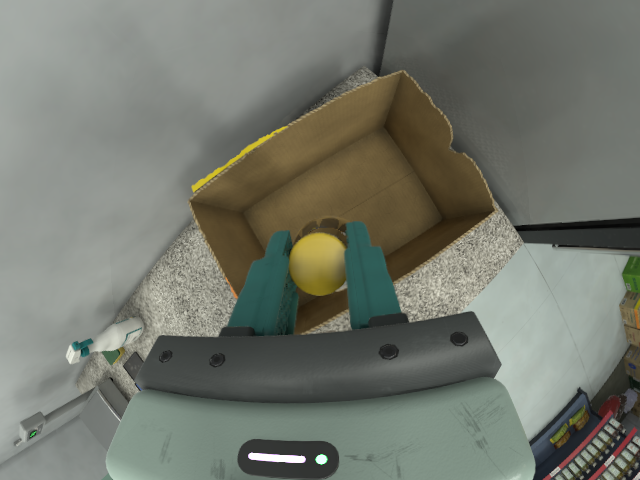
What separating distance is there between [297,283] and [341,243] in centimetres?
3.0

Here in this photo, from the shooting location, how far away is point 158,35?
192 millimetres

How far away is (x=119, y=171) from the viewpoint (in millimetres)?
311

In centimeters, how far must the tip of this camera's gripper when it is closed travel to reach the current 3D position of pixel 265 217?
47.2

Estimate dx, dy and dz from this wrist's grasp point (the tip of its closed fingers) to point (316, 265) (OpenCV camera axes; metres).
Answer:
(-0.002, 0.008, -0.023)

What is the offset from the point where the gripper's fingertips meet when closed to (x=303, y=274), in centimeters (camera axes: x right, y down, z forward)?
(-0.9, 1.3, -2.2)

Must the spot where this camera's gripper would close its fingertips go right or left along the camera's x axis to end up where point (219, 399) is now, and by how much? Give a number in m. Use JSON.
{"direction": "left", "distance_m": 0.025}

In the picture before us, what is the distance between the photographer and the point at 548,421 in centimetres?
133.4

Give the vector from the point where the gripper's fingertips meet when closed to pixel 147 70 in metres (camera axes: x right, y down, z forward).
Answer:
(-0.201, -0.201, 0.068)

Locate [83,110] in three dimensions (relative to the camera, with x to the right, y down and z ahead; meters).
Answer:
(-0.262, -0.144, 0.189)

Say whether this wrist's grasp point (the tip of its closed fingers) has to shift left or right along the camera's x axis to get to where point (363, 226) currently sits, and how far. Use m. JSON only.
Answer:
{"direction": "right", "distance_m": 0.022}

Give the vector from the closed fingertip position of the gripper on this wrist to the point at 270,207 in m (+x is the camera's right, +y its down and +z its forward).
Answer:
(-0.114, -0.079, 0.450)

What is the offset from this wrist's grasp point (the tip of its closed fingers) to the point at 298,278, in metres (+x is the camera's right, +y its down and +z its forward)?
(-0.011, 0.015, -0.022)

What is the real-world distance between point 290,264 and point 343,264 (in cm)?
2.6

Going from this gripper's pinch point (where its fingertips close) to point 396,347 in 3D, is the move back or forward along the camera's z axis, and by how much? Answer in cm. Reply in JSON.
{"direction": "back", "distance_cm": 9.6}

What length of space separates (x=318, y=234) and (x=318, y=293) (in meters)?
0.03

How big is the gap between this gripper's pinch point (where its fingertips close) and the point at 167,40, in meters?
0.29

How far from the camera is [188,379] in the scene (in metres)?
0.06

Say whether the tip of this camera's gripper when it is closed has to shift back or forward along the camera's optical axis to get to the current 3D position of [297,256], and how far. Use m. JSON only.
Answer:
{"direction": "back", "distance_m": 0.022}

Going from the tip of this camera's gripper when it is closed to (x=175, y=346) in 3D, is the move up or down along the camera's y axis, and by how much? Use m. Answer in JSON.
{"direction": "down", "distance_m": 0.027}
